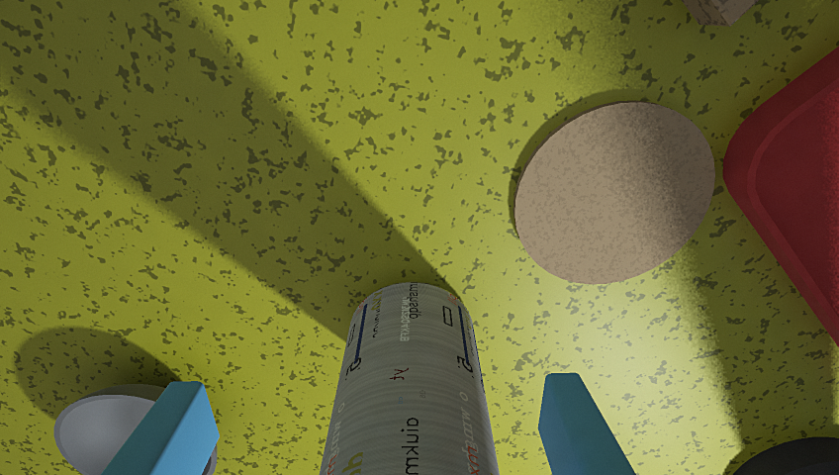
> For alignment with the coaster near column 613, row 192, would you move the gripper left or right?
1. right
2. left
1.
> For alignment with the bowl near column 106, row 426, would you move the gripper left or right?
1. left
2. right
1.
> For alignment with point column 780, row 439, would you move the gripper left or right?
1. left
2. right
2.
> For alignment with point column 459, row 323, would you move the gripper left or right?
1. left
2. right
2.
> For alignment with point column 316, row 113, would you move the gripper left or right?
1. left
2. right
1.
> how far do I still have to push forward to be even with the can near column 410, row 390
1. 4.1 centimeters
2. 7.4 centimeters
1.
